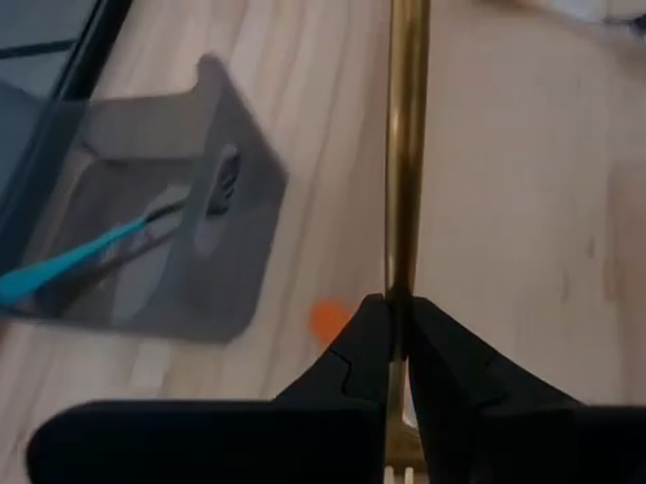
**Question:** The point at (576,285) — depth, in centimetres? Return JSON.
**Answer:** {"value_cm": 19.1}

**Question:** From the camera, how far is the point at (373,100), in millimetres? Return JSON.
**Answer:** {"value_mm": 274}

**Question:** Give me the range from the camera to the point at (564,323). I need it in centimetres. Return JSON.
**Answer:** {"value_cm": 18.7}

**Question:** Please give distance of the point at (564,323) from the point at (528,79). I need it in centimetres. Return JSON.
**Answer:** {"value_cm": 13.9}

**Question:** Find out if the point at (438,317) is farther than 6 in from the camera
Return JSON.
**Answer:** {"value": false}

